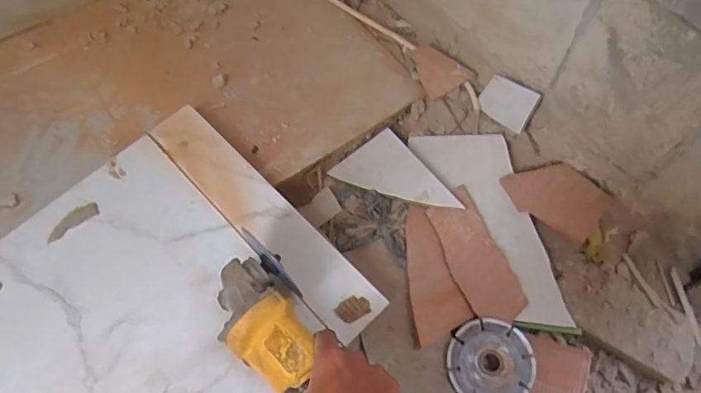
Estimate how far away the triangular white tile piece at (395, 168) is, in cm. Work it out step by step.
Opposite edges: (331, 168), (464, 208)
Real size ≈ 19.1 cm
Size in the image = √((464 - 331)² + (208 - 168)²) = 139 px
Focal length ≈ 510 px
Distance from the camera = focal length × real size / size in the image = 510 × 19.1 / 139 = 70.1 cm
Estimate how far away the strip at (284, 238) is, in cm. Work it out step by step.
Opposite edges: (163, 120), (367, 325)
Real size ≈ 36.4 cm
Size in the image = √((367 - 163)² + (325 - 120)²) = 289 px
Distance from the camera = focal length × real size / size in the image = 510 × 36.4 / 289 = 64.2 cm
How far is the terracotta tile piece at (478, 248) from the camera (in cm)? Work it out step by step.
Opposite edges: (444, 208), (510, 322)
Real size ≈ 16.4 cm
Size in the image = √((510 - 444)² + (322 - 208)²) = 132 px
Distance from the camera = focal length × real size / size in the image = 510 × 16.4 / 132 = 63.4 cm
